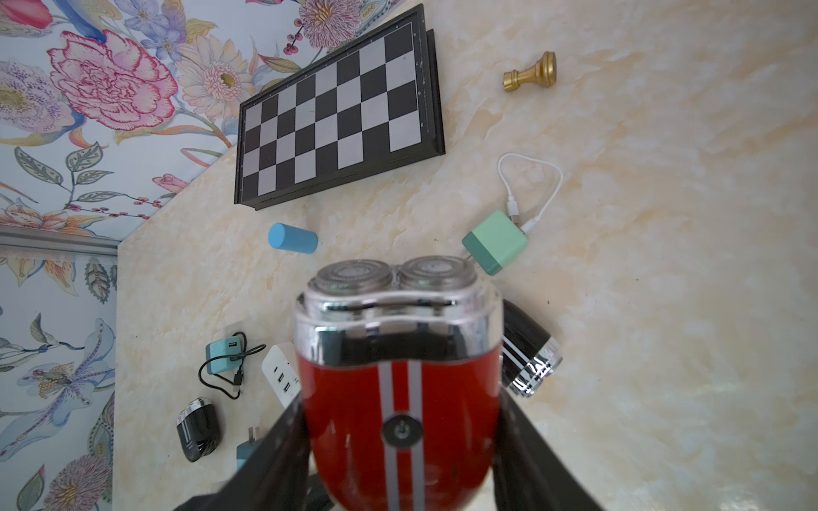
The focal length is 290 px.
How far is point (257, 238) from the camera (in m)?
0.45
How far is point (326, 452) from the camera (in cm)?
7.3
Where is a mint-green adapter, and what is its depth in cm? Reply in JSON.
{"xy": [495, 242], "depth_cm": 26.3}
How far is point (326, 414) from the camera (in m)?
0.07
